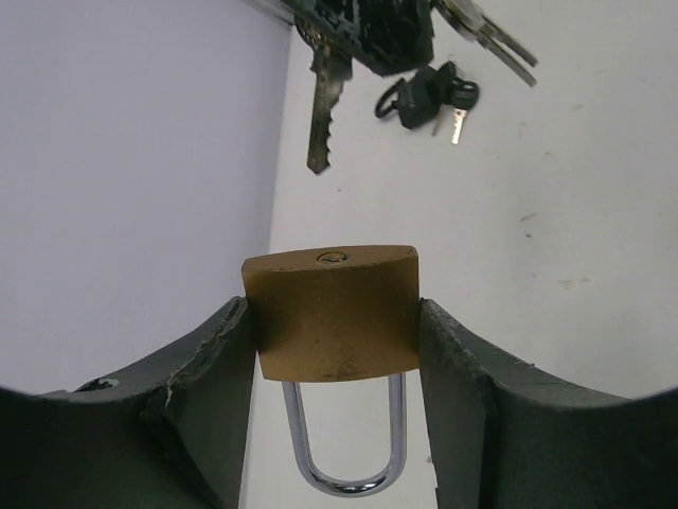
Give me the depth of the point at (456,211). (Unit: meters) Somewhere near 0.424m.
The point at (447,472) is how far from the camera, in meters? Roughly 0.102m.
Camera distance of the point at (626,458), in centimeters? It's 4.2cm away.
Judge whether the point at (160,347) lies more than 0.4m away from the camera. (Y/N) Y
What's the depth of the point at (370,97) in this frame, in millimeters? Depth: 575mm.
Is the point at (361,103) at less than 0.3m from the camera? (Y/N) N
